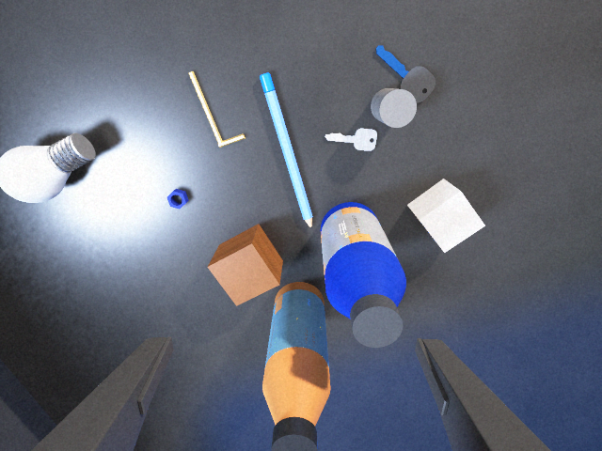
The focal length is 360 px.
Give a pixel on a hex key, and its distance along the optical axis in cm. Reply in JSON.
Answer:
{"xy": [210, 116], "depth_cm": 31.3}

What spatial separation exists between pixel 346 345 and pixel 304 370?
6.02 inches

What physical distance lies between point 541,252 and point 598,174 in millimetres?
86

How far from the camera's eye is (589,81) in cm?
30.1

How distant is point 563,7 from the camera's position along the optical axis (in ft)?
0.924

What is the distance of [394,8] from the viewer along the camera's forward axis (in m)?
0.284

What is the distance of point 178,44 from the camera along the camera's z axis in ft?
0.970

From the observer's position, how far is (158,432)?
466 mm

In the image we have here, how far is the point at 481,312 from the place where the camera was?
38.9cm

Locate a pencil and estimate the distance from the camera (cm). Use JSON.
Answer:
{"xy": [286, 147], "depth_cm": 31.7}

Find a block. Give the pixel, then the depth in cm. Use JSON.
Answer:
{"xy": [246, 265], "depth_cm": 31.8}

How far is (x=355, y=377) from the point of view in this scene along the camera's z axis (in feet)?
1.397

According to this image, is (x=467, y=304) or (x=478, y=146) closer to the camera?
(x=478, y=146)

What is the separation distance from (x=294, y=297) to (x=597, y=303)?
0.324 meters

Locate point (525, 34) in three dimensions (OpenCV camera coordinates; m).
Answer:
(0.180, -0.154, 0.289)

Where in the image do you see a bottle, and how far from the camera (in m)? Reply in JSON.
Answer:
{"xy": [362, 273], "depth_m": 0.235}

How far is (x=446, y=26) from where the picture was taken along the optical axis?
0.945 ft

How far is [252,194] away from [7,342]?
0.342 metres

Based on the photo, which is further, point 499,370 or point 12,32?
point 499,370

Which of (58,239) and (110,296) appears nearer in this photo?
(58,239)

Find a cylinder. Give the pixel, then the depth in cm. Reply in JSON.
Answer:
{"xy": [393, 107], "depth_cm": 27.2}

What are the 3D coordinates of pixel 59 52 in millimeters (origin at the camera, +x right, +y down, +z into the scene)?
(-201, -145, 299)
